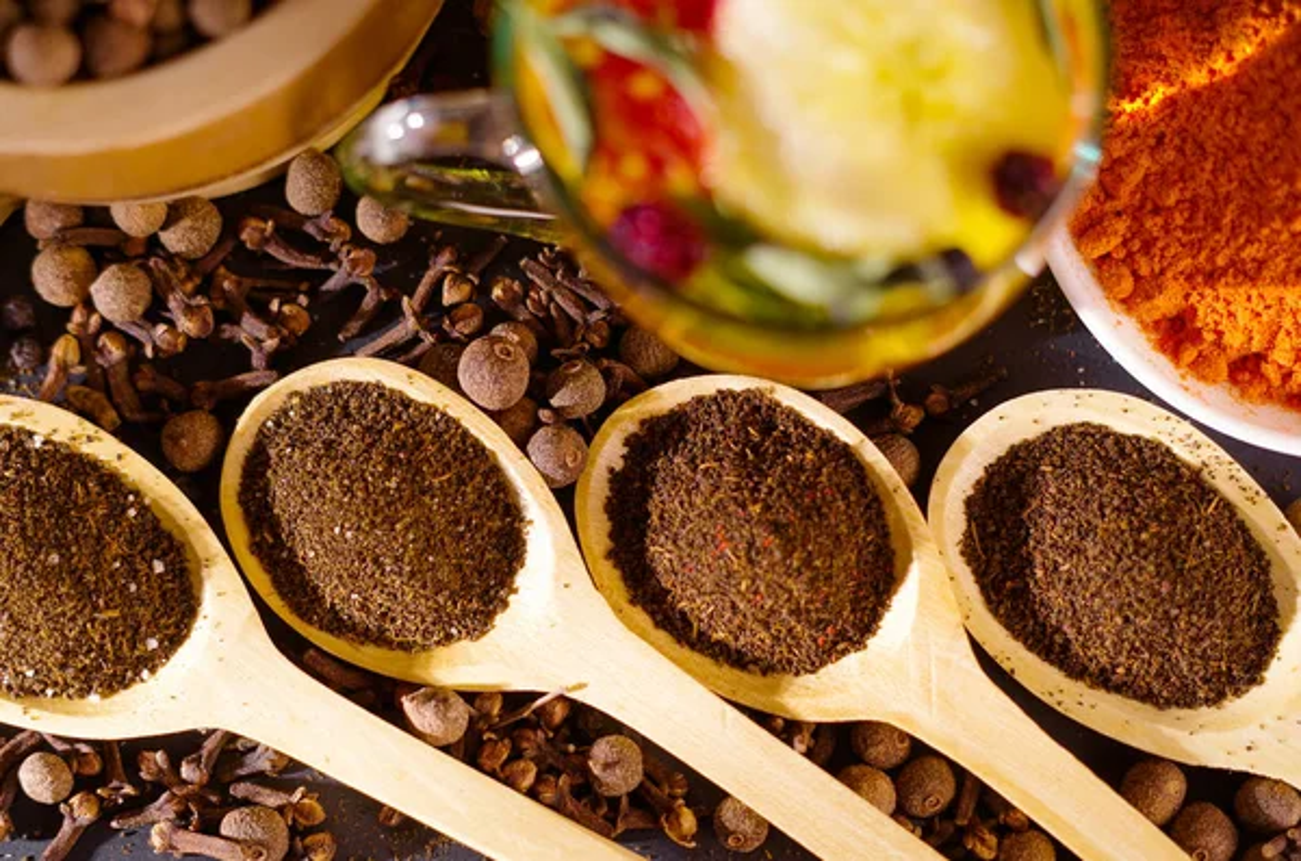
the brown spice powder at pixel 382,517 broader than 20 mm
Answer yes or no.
yes
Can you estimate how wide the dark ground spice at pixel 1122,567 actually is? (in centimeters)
I'd say 3.2 cm.
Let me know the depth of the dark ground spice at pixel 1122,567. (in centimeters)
Looks like 27.1 cm.
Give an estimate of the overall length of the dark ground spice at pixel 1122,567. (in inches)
I'd guess 1.8 in.
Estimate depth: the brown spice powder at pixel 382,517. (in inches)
Around 10.3 in.
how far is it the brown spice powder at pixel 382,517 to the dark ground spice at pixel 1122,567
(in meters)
Straight line: 0.097 m.
